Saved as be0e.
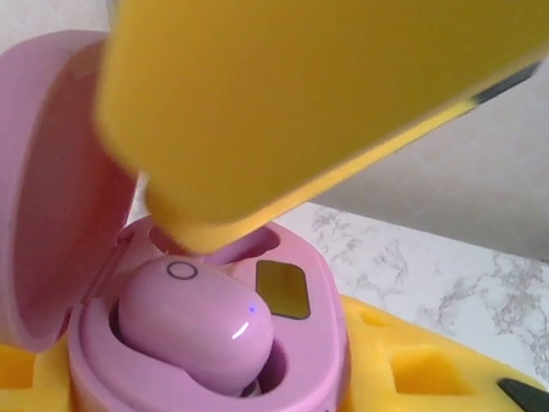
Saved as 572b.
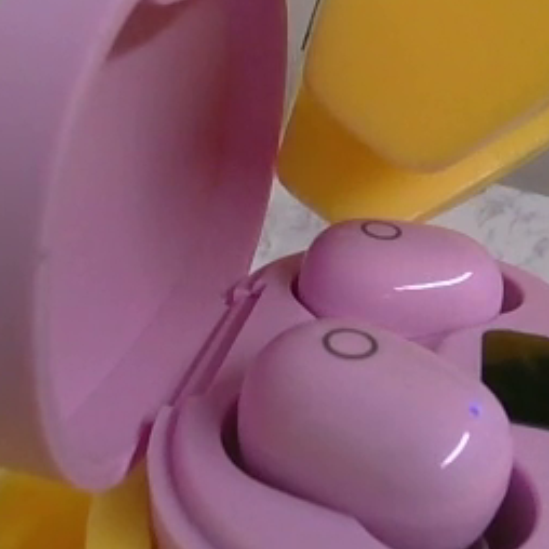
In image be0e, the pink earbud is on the left.
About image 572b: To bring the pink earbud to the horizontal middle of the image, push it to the left.
